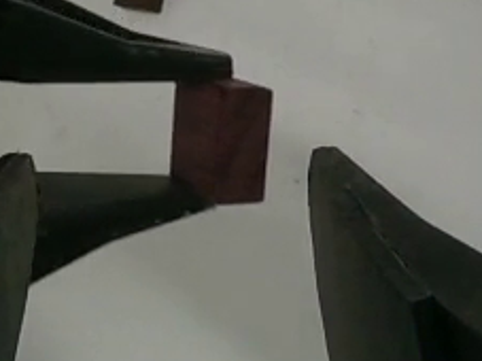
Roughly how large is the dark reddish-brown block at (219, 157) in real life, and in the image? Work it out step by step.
Actual size ≈ 3.1 cm
Edge pixels: (216, 203), (225, 82)
Size in pixels = √((225 − 216)² + (203 − 82)²) = 121 px
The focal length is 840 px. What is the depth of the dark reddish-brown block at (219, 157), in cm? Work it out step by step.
Depth = focal length × actual size ÷ size in pixels = 840 × 3.1 ÷ 121 = 21.5 cm
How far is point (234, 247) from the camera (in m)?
0.46
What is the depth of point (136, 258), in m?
0.50
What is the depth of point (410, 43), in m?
0.41
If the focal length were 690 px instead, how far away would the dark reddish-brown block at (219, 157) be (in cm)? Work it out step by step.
Depth = focal length × actual size ÷ size in pixels = 690 × 3.1 ÷ 121 = 17.7 cm
